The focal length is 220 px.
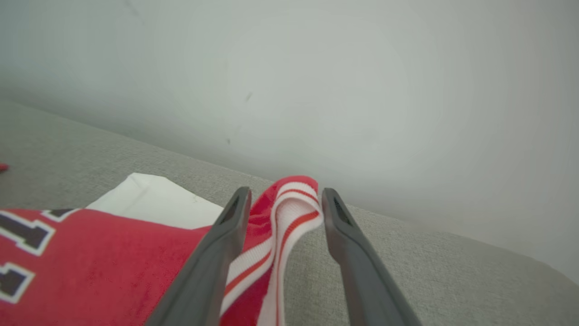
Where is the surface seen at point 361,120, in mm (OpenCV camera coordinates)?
(91, -52, 275)

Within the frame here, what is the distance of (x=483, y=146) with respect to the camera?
0.875 feet

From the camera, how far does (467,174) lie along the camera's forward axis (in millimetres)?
292

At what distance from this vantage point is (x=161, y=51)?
270 mm

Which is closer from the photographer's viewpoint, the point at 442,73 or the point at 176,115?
the point at 442,73

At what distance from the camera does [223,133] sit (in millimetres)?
341

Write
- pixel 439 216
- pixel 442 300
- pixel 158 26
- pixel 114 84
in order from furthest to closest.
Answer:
1. pixel 439 216
2. pixel 114 84
3. pixel 158 26
4. pixel 442 300

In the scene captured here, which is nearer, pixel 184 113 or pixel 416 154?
pixel 416 154

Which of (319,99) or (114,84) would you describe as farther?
(114,84)

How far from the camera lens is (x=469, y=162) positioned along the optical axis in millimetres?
280

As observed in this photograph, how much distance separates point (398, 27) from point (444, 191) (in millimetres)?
234

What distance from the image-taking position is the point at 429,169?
0.985 ft

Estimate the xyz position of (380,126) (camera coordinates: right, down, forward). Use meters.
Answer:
(0.115, -0.044, 0.275)

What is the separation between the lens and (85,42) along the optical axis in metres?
0.282

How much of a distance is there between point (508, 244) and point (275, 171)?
0.424m

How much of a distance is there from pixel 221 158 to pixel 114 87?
7.38 inches

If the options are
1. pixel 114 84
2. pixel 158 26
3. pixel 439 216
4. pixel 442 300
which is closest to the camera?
pixel 442 300

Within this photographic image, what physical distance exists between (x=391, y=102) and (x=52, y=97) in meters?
0.542

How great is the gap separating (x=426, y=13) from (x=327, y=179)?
24.2cm

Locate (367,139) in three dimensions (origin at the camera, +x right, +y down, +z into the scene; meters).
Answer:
(0.105, -0.030, 0.291)

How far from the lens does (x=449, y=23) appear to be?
23.7 centimetres

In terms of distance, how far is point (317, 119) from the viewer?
0.947 feet

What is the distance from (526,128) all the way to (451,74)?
12.2cm
